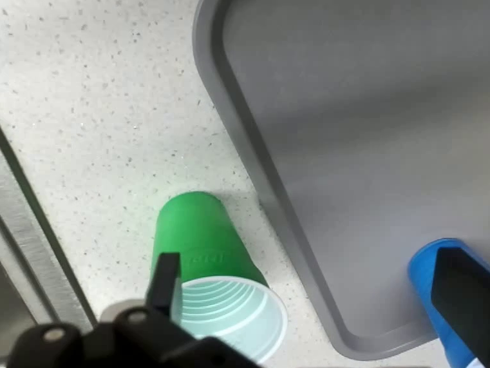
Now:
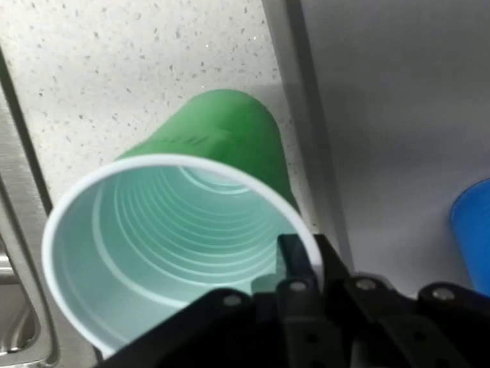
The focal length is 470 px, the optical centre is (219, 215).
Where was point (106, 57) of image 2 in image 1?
[135, 221]
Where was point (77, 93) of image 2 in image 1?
[115, 248]
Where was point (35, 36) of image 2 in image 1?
[80, 218]
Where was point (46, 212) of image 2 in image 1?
hidden
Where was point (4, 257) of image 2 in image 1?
hidden
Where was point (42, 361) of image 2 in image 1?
out of view
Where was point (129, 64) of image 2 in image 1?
[153, 223]
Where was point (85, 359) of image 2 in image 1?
out of view
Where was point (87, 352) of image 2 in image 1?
out of view
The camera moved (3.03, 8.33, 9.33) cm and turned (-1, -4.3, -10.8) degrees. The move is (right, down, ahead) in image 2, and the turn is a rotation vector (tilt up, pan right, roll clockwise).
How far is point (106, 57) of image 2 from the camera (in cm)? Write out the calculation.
In image 1: (135, 221)
Lens distortion: small
Without the rotation = (135, 221) rotated by (1, 4.3, 10.8) degrees = (172, 200)
Shift in y = 200 - 57 = 143 px
Pixels from centre = 200 - 215 = -15 px
Depth = (focal length * move down - pixels from centre * move ahead) / shift = (470 * 8.33 - (-15) * 9.33) / 143 = (3915.1 - (-139.95)) / 143 = 4055.05 / 143 = 28.4 cm
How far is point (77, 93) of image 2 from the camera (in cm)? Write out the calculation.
In image 1: (115, 248)
Lens distortion: small
Without the rotation = (115, 248) rotated by (1, 4.3, 10.8) degrees = (148, 223)
Shift in y = 223 - 93 = 130 px
Pixels from centre = 223 - 215 = 8 px
Depth = (focal length * move down - pixels from centre * move ahead) / shift = (470 * 8.33 - 8 * 9.33) / 130 = (3915.1 - 74.64) / 130 = 3840.46 / 130 = 29.5 cm
